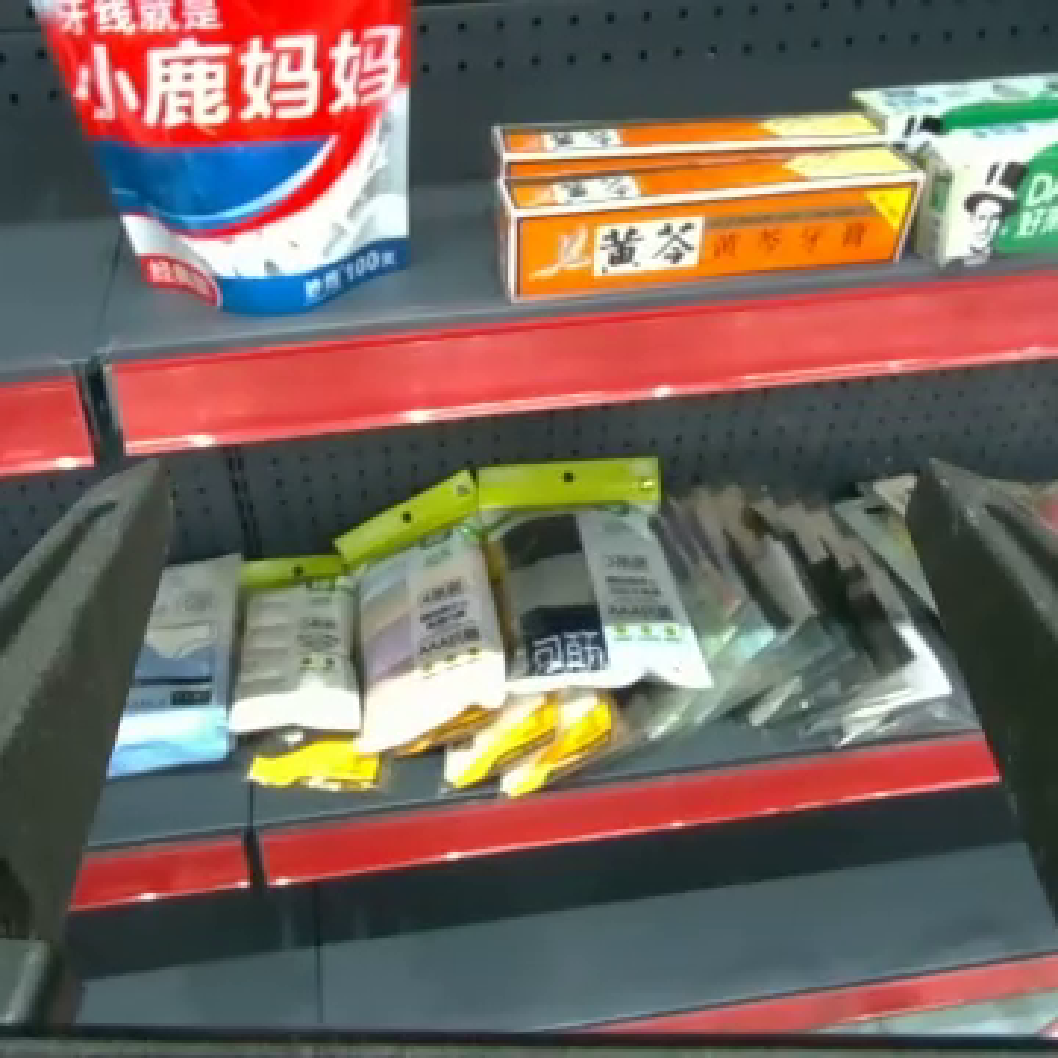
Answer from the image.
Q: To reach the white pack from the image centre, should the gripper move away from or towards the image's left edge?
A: towards
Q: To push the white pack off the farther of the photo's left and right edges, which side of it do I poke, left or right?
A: left
